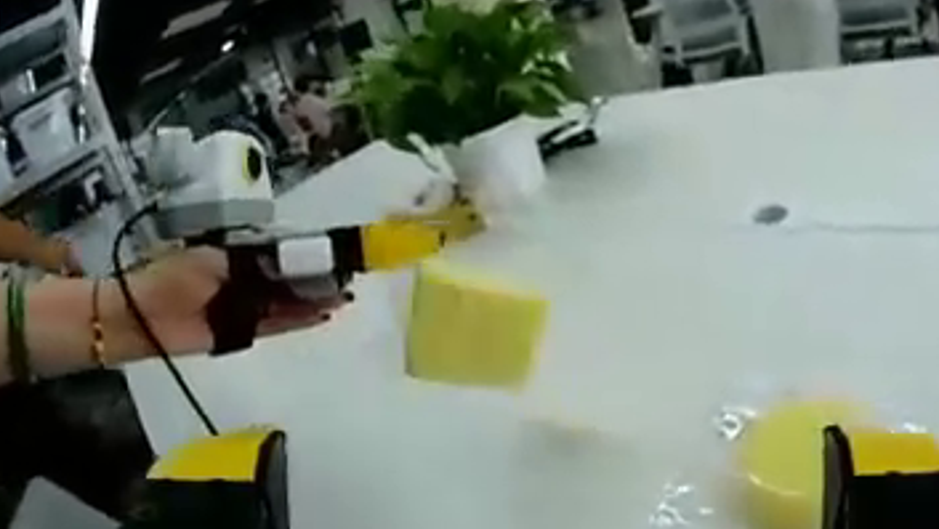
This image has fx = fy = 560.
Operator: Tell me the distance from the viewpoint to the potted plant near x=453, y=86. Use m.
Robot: 0.735 m
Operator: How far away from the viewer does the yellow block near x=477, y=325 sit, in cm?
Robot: 32.6 cm
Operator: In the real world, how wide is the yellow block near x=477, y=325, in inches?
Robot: 3.0 in
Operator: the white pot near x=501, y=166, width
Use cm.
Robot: 12.9 cm
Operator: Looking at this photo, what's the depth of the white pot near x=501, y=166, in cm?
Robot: 85.1 cm
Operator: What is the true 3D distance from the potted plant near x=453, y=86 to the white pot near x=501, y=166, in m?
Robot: 0.164 m
